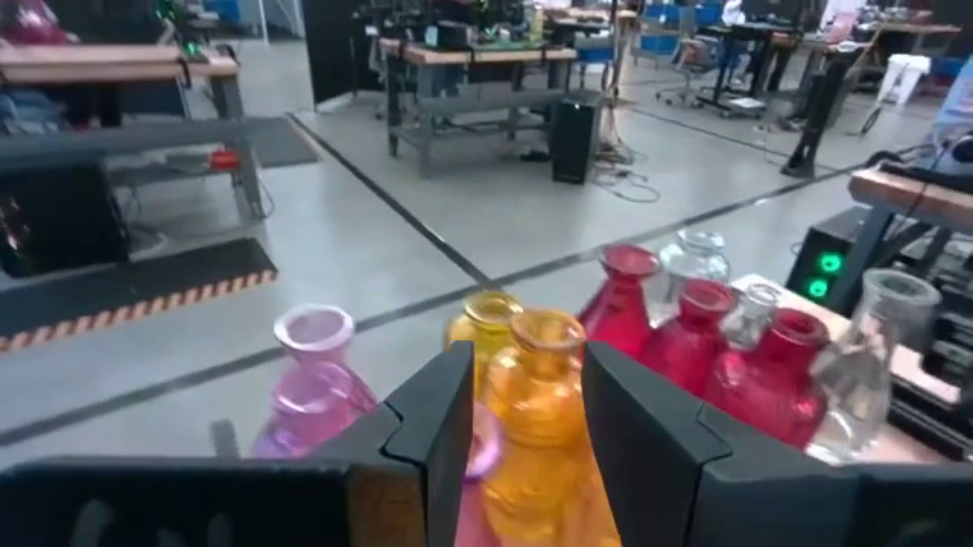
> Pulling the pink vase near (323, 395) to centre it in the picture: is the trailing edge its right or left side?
left
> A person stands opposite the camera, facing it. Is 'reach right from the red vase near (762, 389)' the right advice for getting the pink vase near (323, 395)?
yes
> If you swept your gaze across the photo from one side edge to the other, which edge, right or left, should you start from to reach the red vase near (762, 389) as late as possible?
left
